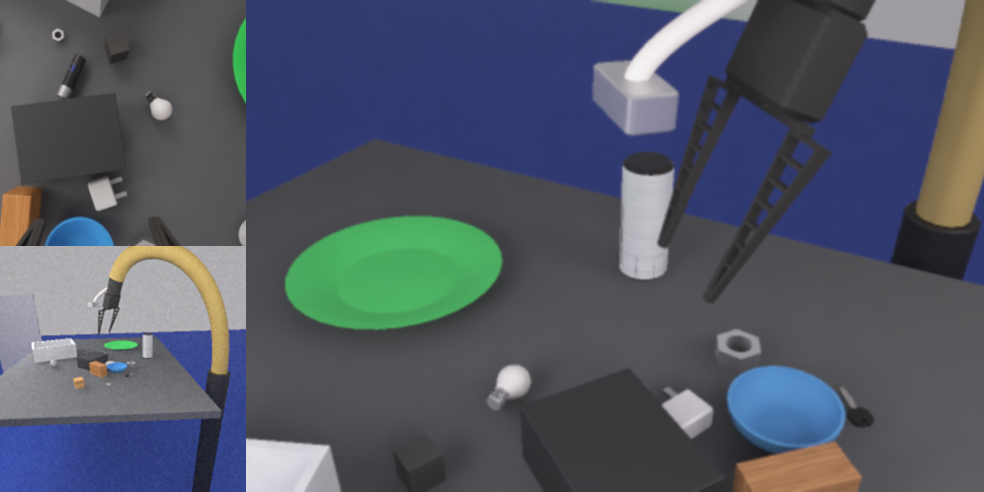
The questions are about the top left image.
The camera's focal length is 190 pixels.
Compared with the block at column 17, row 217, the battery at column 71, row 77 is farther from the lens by 7.0 centimeters.
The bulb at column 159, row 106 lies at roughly 27.5 centimeters from the camera.
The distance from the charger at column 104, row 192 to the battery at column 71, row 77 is 16.9 centimeters.
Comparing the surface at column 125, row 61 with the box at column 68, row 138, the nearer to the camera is the box at column 68, row 138.
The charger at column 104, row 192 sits 25.0 centimeters from the camera.
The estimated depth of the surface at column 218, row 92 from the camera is 32.3 centimeters.
